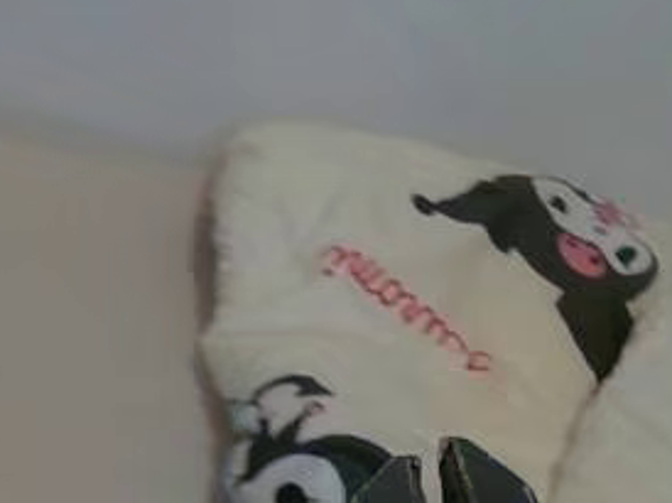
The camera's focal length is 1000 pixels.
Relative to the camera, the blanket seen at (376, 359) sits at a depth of 590 millimeters.
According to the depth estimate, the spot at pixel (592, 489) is 553 millimeters from the camera.
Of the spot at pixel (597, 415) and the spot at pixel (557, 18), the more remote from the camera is the spot at pixel (557, 18).
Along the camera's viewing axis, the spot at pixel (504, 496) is 91 millimeters out.
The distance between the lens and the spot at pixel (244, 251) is 645 millimeters.
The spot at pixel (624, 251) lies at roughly 765 millimeters from the camera.
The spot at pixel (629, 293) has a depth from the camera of 735 millimeters.
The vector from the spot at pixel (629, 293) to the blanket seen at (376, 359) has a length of 245 millimeters.
